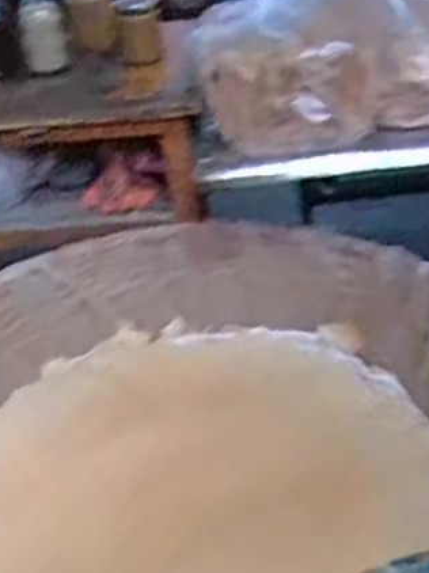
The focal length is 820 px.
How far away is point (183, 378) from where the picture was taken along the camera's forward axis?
122.4cm

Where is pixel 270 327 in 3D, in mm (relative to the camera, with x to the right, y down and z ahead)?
(85, 62, 1235)

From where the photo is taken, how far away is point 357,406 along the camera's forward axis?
1162mm

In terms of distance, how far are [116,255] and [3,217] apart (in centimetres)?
18.9

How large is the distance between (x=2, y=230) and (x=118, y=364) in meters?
0.317

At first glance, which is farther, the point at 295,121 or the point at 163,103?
the point at 163,103

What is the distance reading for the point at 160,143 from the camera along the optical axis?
1220 millimetres

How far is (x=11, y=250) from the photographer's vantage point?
4.352 ft

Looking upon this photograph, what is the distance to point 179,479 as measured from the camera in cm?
121.6

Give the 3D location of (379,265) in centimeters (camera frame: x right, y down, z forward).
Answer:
(22.4, -2.8, 111.6)

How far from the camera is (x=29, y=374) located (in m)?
1.149

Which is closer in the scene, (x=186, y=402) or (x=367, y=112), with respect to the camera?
(x=367, y=112)

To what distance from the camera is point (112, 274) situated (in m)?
1.311

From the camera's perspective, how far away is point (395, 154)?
1.127 m

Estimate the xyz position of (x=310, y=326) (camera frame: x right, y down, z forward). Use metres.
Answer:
(0.140, 0.059, 1.196)

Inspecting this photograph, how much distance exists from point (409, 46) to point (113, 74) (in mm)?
458

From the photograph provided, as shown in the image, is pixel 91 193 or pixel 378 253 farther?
pixel 91 193

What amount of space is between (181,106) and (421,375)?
514 mm

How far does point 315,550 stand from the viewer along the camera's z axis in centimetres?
122.5

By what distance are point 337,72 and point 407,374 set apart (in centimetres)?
41.2

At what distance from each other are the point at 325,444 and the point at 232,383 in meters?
0.166
